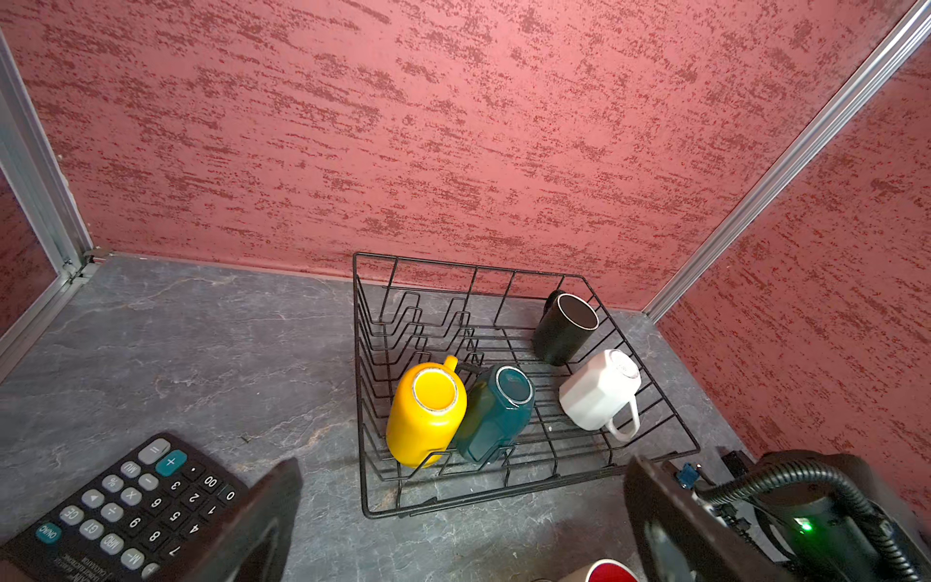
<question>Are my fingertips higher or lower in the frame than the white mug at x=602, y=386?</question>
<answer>In the frame, the fingertips appear lower than the white mug at x=602, y=386.</answer>
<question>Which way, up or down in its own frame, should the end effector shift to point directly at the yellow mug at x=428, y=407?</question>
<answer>Shift down.</answer>
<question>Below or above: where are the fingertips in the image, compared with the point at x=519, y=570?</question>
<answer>The fingertips appear above the point at x=519, y=570 in the image.</answer>
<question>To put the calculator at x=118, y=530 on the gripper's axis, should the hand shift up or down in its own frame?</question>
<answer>The gripper should go down.</answer>
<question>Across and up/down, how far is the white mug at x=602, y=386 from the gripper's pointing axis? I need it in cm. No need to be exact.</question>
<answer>Shift 21 cm right and 24 cm down.</answer>
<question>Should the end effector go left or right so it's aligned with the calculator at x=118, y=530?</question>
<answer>The answer is left.</answer>
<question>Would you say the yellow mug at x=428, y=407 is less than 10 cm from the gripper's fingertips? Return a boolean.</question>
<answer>false</answer>
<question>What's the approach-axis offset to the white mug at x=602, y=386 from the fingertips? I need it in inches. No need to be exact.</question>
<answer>12 in ahead.</answer>
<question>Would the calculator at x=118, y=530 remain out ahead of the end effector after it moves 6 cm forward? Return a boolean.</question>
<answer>true</answer>
